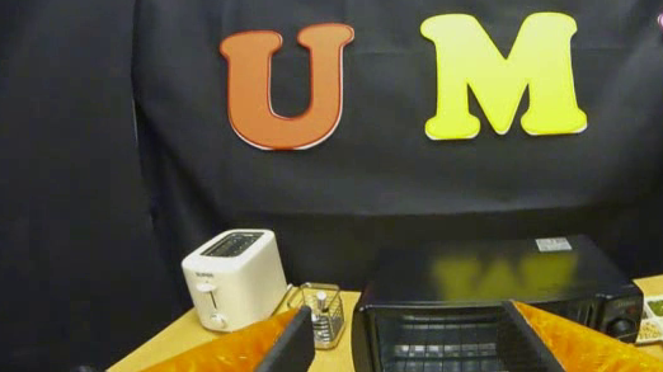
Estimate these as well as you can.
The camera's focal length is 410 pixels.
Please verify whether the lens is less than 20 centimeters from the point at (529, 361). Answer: Yes.
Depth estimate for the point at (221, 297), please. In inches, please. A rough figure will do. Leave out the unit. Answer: 24
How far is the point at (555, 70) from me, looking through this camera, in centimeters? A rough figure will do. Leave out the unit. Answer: 64
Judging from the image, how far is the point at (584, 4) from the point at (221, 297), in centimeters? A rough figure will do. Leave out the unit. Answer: 90
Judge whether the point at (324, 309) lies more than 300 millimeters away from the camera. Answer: Yes.
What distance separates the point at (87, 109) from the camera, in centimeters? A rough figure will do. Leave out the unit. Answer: 72
